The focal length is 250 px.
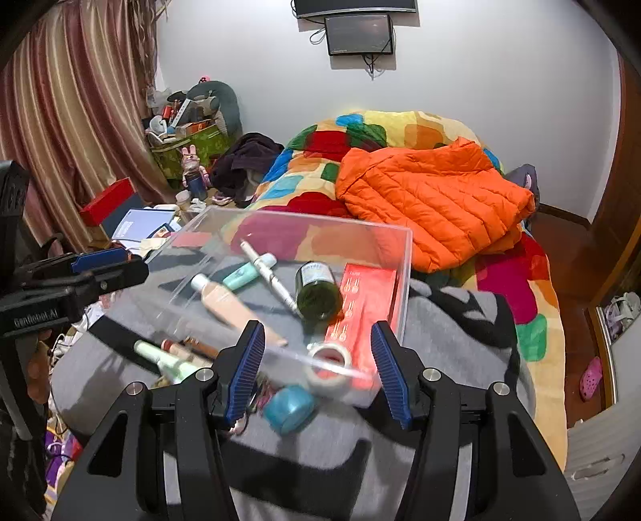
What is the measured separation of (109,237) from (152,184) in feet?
2.946

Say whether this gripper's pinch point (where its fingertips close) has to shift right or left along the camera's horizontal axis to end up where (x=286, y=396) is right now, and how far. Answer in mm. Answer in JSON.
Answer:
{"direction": "left", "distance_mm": 21}

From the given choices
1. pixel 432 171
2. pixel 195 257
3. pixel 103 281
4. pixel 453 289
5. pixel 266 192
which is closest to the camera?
pixel 103 281

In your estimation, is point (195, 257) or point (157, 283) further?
point (195, 257)

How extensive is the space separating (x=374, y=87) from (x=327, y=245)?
5.056ft

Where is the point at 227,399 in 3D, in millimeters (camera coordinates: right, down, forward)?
(-27, 41, 65)

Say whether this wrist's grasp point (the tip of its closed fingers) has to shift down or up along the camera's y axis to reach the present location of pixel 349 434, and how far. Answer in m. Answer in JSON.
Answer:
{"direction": "down", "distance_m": 0.095}

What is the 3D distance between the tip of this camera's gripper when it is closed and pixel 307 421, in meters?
0.097

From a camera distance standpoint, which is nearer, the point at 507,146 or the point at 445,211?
the point at 445,211

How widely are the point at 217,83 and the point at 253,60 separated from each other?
33.5 centimetres

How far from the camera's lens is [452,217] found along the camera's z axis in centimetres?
40.3

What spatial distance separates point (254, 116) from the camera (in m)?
1.603

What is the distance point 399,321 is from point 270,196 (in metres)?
0.585

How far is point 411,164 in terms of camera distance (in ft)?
1.676

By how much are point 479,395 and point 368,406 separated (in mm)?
134

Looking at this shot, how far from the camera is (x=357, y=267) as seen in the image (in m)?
0.262

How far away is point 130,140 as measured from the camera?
1262mm

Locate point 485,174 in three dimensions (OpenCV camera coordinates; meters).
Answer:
(0.423, -0.229, 0.477)

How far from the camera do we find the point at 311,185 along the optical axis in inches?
25.84

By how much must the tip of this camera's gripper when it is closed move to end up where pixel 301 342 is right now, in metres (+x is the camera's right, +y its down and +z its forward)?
(-0.014, 0.037, 0.101)

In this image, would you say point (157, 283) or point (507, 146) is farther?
point (507, 146)

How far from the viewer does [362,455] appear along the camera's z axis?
146 mm

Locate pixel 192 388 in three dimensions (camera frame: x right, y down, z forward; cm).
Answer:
(-3.9, 3.9, 6.6)

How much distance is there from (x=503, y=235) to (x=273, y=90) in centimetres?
171.0

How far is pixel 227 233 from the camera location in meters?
0.324

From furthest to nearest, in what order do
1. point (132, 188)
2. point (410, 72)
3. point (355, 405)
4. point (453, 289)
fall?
point (410, 72) → point (132, 188) → point (453, 289) → point (355, 405)

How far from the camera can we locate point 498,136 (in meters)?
1.164
